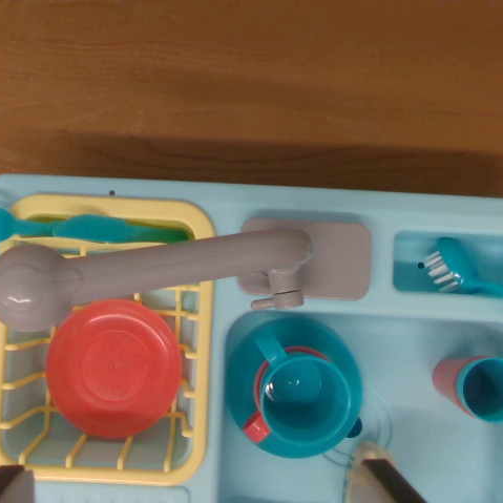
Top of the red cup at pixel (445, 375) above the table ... 3 in
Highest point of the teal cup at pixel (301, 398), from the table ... 4 in
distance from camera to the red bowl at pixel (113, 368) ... 18 in
